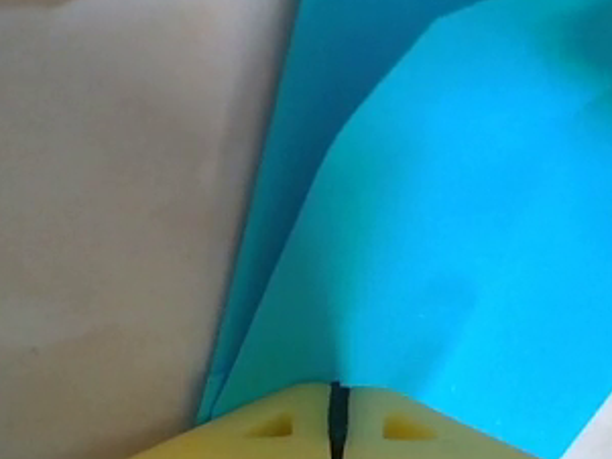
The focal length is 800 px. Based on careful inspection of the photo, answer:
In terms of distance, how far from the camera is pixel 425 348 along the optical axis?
10.2 centimetres

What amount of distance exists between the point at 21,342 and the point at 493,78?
5.6 cm

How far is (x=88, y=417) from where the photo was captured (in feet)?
0.254

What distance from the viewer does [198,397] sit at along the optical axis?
0.278 ft

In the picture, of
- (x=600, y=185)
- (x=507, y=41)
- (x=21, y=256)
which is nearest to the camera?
(x=21, y=256)

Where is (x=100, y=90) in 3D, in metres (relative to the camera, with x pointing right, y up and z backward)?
(-0.017, 0.011, -0.065)

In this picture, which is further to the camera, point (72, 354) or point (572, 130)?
point (572, 130)

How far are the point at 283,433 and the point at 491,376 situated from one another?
1.64 inches

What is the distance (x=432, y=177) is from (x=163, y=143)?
3.3cm

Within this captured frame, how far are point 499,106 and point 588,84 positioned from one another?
17 millimetres

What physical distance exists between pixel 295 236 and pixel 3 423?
0.031 metres

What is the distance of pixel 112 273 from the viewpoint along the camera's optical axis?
73mm

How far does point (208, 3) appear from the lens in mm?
67

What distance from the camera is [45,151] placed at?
6.4cm

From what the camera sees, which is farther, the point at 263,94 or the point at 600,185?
the point at 600,185

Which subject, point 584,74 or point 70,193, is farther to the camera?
point 584,74

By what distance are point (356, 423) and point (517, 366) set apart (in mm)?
43

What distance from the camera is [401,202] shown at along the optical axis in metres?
0.088

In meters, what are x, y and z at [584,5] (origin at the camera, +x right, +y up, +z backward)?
(0.034, 0.027, -0.093)

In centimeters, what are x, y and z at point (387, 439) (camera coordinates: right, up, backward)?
(0.8, -2.0, -8.0)

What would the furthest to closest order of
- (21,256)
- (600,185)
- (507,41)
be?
(600,185) > (507,41) > (21,256)

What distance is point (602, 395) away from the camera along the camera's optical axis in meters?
0.140

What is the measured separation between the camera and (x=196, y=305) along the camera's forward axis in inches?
3.15
